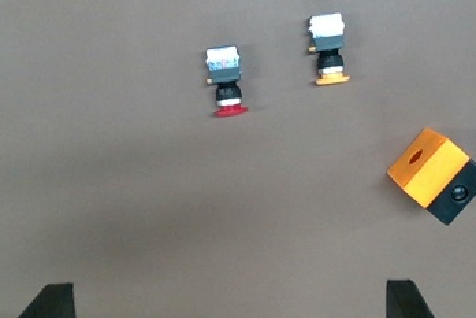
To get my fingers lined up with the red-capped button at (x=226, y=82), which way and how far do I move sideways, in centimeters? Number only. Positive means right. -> -2.9
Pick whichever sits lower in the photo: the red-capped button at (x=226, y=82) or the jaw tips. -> the jaw tips
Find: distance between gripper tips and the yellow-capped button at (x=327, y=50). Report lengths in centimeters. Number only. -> 44.5
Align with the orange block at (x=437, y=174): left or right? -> right
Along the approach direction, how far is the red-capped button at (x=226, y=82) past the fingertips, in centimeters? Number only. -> 43.6
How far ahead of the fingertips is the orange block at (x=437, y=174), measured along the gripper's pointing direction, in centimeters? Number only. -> 38.4
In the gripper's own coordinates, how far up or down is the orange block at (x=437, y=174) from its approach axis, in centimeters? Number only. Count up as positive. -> -6.5
